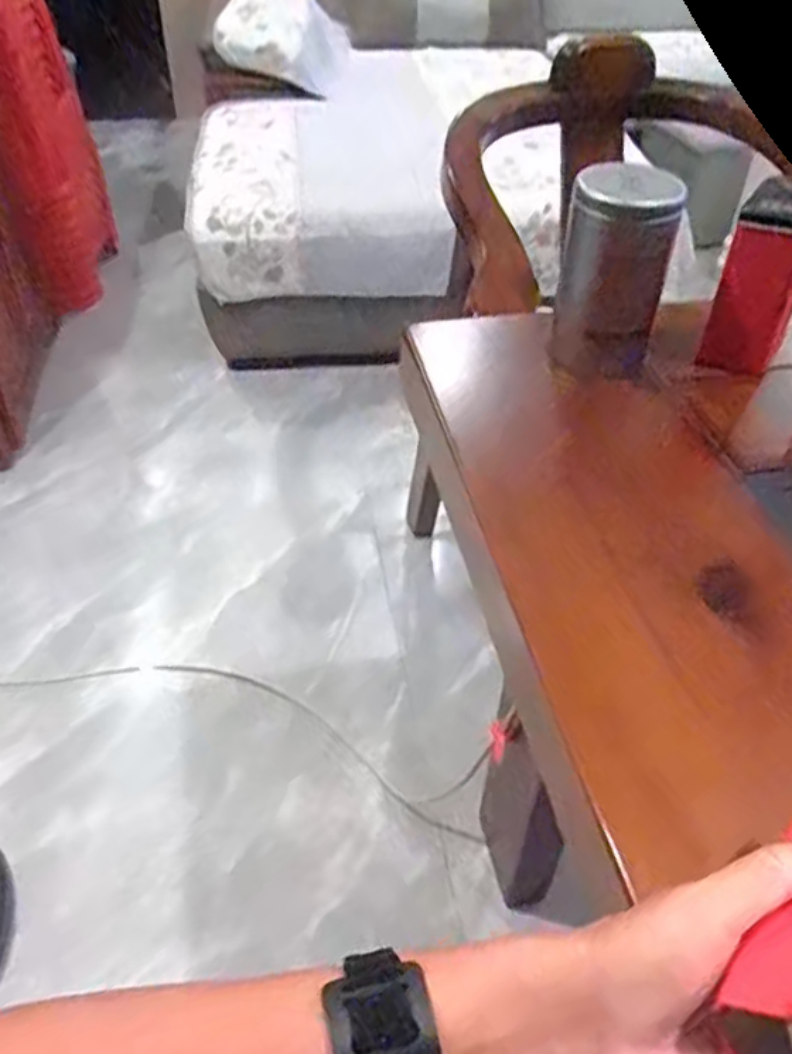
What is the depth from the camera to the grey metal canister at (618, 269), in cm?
70.4
